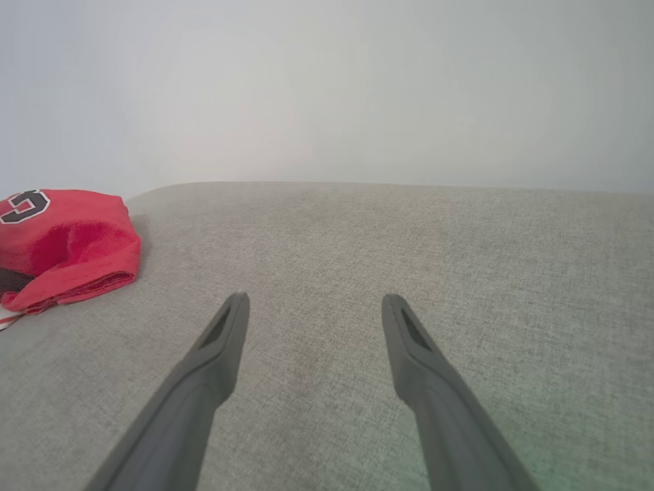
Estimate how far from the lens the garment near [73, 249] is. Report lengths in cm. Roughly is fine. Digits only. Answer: 28
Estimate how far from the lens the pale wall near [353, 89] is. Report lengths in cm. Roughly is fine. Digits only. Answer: 43
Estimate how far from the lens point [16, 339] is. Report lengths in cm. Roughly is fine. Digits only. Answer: 24
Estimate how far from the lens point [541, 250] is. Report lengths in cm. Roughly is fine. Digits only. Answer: 20
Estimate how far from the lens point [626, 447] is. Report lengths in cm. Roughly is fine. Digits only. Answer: 11
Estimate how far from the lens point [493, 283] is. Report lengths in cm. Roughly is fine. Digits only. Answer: 19
